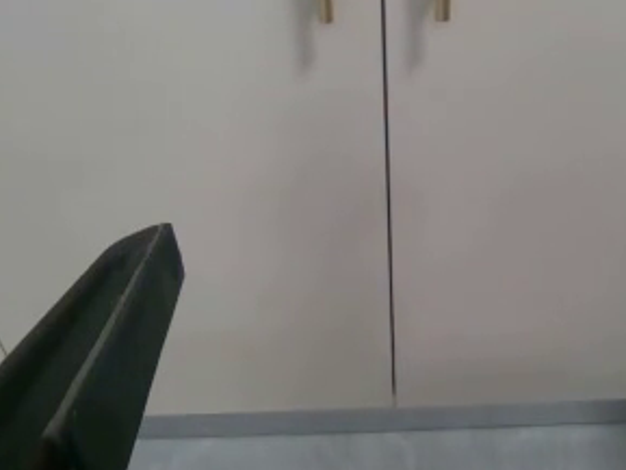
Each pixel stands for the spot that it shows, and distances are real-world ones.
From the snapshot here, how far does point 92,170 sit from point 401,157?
0.26m

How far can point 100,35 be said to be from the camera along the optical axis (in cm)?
54.9

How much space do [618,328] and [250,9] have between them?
1.568 feet

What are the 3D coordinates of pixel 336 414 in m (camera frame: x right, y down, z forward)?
(0.031, 0.226, 0.869)

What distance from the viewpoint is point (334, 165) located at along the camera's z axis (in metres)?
0.60

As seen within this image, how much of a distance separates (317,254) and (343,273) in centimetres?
3.4

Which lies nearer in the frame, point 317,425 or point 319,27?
point 319,27

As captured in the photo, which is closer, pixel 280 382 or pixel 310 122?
pixel 310 122

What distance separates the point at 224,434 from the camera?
2.993 ft

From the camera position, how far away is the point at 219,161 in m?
0.61

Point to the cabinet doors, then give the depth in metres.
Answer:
[384, 135], 0.583 metres

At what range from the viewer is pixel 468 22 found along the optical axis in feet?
1.71

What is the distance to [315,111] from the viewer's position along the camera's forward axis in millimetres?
574

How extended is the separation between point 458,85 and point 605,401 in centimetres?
49.6

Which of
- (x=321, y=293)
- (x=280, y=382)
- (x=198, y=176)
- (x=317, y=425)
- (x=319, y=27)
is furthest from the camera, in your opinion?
(x=317, y=425)

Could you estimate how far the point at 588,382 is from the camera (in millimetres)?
750

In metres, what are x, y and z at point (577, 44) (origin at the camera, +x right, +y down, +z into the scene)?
(0.201, -0.145, 0.522)

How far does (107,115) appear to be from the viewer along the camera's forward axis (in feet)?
1.94
